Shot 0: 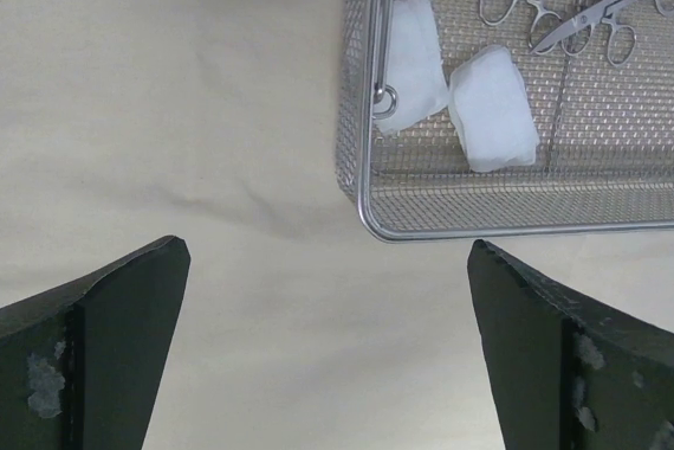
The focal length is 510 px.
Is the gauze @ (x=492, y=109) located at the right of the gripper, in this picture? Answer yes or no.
yes
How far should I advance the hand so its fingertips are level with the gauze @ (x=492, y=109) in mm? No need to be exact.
approx. 163 mm
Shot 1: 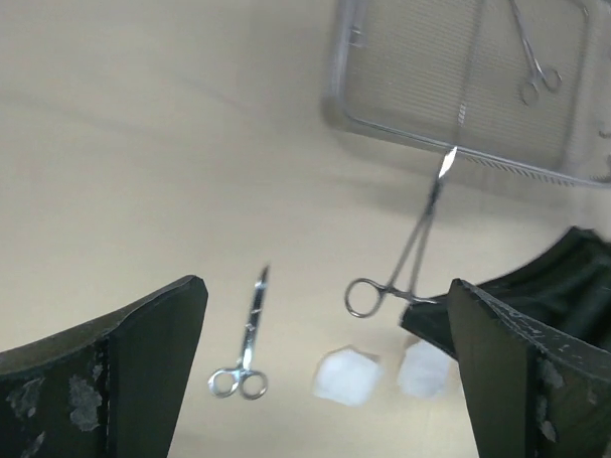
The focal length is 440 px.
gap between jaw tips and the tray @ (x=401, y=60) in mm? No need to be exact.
approx. 372 mm
